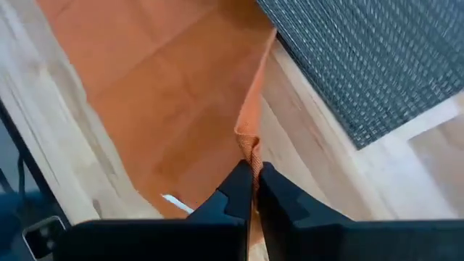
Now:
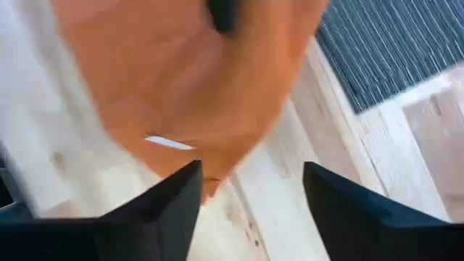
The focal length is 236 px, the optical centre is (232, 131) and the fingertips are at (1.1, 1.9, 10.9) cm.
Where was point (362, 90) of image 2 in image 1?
[361, 125]
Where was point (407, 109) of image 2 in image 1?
[413, 141]
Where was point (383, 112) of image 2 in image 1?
[387, 146]
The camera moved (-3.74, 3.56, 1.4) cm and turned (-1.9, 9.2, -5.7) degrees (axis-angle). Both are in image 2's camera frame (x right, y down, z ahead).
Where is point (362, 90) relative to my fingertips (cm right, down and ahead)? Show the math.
Match in image 1: (361, 125)
Lens distortion: small
Without the rotation = (361, 125) rotated by (1.9, -9.2, 5.7) degrees = (316, 128)
Parallax in x = 316 - 362 = -46 px
Pixels from centre = 316 - 232 = 84 px
Depth = (focal length × move right - pixels from centre × move ahead) / parallax = (236 × (-3.74) - 84 × 1.4) / (-46) = (-882.64 - 117.6) / (-46) = -1000.24 / (-46) = 21.7 cm
Right of the camera = (x - centre x) × depth / focal length = (362 - 232) × 21.7 / 236 = 12.0 cm
Down from the camera = (y - centre y) × depth / focal length = (90 - 131) × 21.7 / 236 = -3.8 cm
Offset = (right, down, depth) - fingertips = (12.0, -3.8, 21.7) - (1.1, 1.9, 10.9) = (10.9, -5.7, 10.8) cm
Between the fingers? no
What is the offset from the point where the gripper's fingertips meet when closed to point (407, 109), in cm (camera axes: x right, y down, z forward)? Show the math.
Match in image 1: (413, 141)
Lens distortion: small
Without the rotation = (413, 141) rotated by (1.9, -9.2, 5.7) degrees = (358, 147)
Parallax in x = 358 - 407 = -49 px
Pixels from centre = 358 - 232 = 126 px
Depth = (focal length × move right - pixels from centre × move ahead) / parallax = (236 × (-3.74) - 126 × 1.4) / (-49) = (-882.64 - 176.4) / (-49) = -1059.04 / (-49) = 21.6 cm
Right of the camera ≈ 16.3 cm
Down from the camera ≈ -2.1 cm
Offset = (right, down, depth) - fingertips = (16.3, -2.1, 21.6) - (1.1, 1.9, 10.9) = (15.2, -4.0, 10.7) cm
Between the fingers? no
